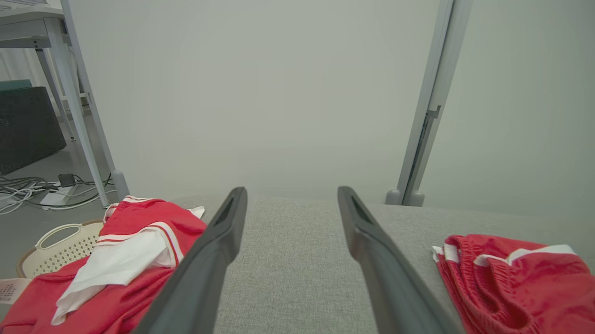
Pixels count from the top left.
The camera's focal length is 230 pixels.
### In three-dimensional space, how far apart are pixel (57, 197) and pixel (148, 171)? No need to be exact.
Taking depth into account, pixel (57, 197) and pixel (148, 171) are 0.66 m apart.

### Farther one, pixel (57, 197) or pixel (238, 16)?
Of pixel (57, 197) and pixel (238, 16), the one sitting further away is pixel (57, 197).

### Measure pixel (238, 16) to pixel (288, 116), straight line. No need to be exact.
From pixel (238, 16) to pixel (288, 116) it is 0.28 m.

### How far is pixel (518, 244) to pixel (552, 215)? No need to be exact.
The distance separating pixel (518, 244) and pixel (552, 215) is roughly 0.75 m.

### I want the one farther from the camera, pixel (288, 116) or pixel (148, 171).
Between pixel (288, 116) and pixel (148, 171), the object deeper in the scene is pixel (148, 171).

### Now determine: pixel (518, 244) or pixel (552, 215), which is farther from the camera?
In terms of distance to the camera, between pixel (518, 244) and pixel (552, 215) the larger belongs to pixel (552, 215).

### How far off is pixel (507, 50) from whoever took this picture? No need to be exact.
Pixel (507, 50) appears at a camera distance of 0.54 m.

